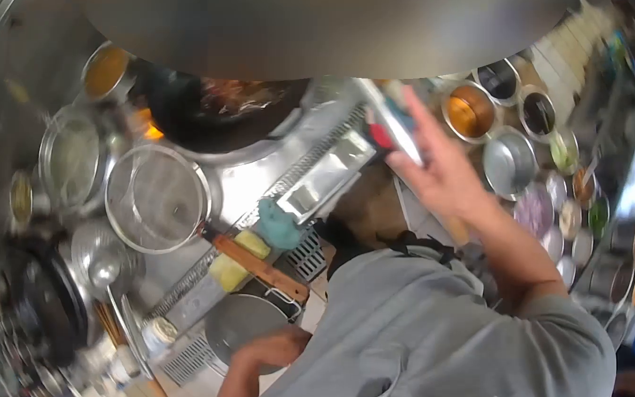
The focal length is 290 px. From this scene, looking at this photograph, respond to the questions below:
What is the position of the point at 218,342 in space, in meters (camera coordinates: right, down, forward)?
(-0.343, 0.513, 0.896)

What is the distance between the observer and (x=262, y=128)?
0.575 meters

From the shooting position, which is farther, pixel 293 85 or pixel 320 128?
pixel 320 128

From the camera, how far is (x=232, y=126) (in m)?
0.565

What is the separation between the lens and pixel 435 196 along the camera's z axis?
0.307 meters

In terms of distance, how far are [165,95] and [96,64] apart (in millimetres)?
333

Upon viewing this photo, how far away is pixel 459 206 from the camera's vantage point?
12.18 inches

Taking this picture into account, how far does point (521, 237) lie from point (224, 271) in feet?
2.028

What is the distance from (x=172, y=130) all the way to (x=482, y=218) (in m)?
0.676

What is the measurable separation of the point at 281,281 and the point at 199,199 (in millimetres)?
286

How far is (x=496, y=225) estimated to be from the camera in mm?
314

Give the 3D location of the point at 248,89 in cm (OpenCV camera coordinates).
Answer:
(-17.4, -27.1, 67.9)

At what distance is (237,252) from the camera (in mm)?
645

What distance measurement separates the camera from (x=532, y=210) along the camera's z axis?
66.0 centimetres

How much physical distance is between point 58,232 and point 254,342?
869mm

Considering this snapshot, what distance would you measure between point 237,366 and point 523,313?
0.431 meters

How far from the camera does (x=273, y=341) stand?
0.427 m

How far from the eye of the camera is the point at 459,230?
1.201 ft

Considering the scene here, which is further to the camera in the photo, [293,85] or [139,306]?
[139,306]

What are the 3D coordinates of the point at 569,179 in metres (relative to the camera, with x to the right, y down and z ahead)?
(0.753, -0.035, 0.625)
